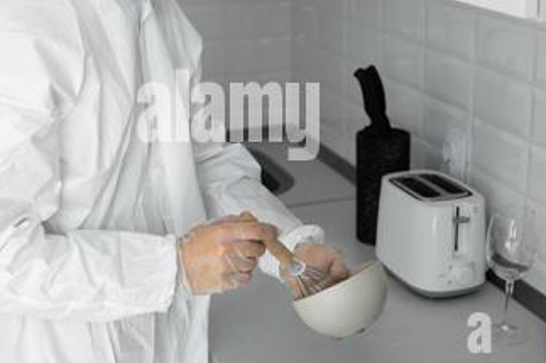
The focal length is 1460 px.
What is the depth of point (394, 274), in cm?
257.3
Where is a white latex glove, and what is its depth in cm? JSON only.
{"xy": [222, 254], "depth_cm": 214.8}
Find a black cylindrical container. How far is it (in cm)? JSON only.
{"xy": [376, 154], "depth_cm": 272.5}
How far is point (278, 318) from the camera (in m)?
2.491
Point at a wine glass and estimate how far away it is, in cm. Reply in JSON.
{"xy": [511, 262], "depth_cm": 235.4}
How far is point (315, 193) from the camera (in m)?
3.099
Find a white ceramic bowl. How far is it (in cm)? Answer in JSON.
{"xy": [347, 303], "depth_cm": 220.5}
